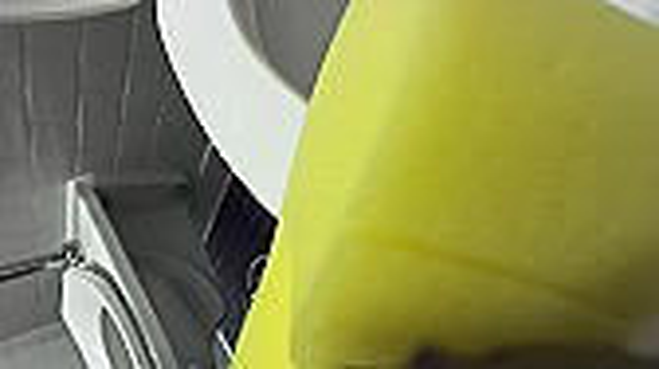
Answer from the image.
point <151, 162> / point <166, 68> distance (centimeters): 27.1
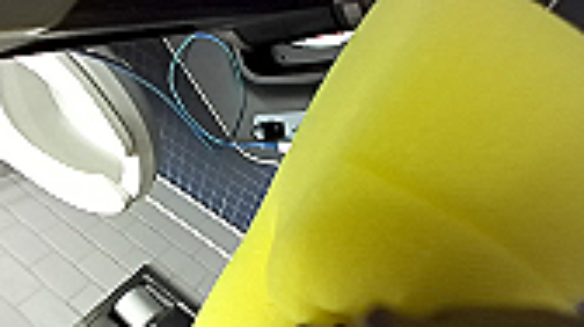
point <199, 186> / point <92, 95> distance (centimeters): 63.5
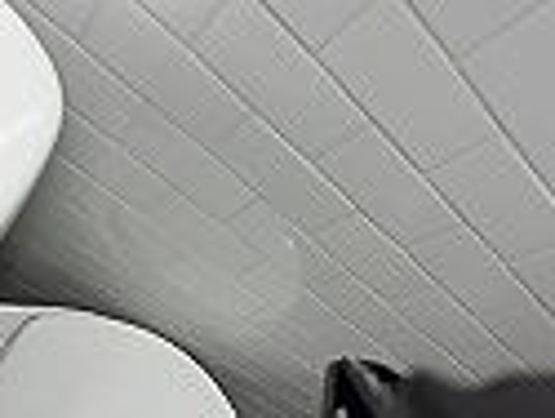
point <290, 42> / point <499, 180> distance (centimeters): 20.8
